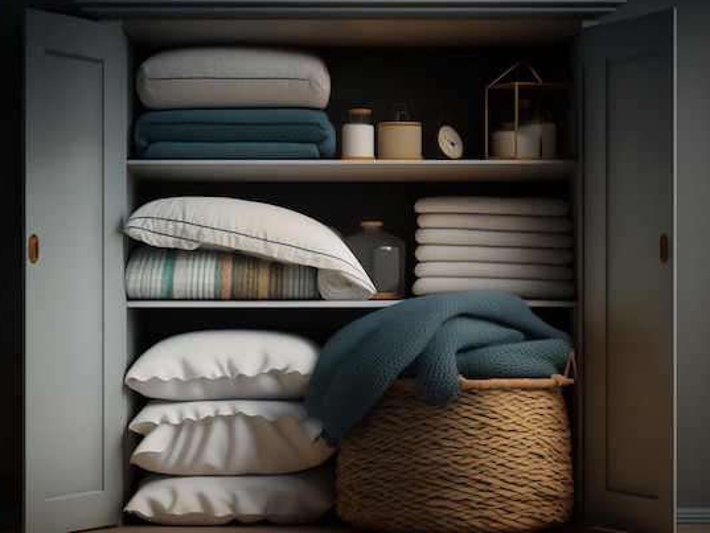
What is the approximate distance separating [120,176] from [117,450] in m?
0.82

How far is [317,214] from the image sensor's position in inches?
141

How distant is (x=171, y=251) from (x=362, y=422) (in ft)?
2.58

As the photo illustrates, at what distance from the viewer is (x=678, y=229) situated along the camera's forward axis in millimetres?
3407

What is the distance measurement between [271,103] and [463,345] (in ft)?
3.17

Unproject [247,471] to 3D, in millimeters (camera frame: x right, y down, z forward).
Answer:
(-317, 606, 3121)

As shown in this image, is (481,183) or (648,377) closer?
(648,377)

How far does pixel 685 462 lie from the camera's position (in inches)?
134

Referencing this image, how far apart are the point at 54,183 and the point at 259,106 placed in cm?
67

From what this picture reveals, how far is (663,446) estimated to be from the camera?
2.93 m

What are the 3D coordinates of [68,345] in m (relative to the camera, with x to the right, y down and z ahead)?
(-0.83, 0.23, 3.04)

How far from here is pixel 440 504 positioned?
2.93 m

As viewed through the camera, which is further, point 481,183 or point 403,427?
point 481,183

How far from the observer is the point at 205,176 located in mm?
3455

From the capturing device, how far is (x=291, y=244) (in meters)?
3.07

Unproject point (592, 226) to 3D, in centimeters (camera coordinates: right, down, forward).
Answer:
(71, -12, 315)

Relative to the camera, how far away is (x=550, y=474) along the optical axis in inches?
119

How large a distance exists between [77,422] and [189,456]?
34 centimetres

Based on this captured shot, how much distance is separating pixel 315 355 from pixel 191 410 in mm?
399

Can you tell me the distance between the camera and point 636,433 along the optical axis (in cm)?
302

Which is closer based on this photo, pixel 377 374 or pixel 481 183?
pixel 377 374
